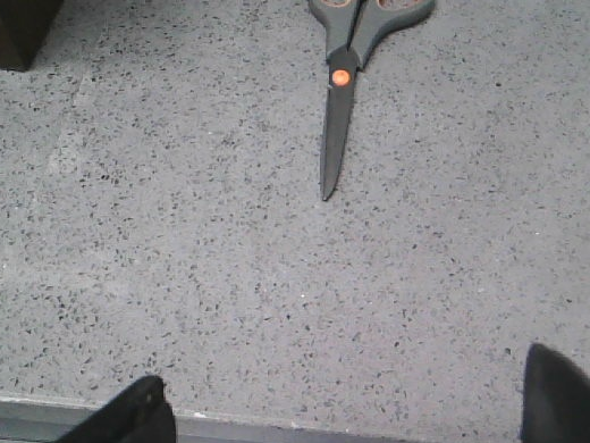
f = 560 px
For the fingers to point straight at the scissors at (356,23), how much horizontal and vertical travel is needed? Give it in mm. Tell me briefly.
Jog 4 mm to the right and 86 mm up.

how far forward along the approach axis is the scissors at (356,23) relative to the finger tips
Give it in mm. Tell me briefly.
280 mm along the approach axis.

